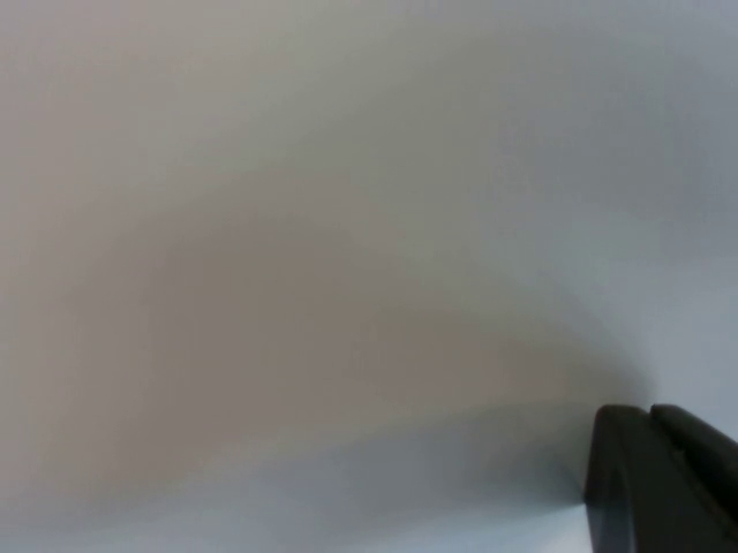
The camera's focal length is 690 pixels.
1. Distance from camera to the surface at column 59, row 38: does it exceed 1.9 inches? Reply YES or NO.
YES
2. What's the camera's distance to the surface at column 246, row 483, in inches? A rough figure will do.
4
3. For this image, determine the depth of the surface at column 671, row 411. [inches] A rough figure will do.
4
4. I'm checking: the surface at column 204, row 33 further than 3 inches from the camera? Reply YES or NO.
YES
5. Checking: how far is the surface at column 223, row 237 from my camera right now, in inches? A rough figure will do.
4
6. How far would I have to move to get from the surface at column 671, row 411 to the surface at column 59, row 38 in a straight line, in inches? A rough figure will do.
4
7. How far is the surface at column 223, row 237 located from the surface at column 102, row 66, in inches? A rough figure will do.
1
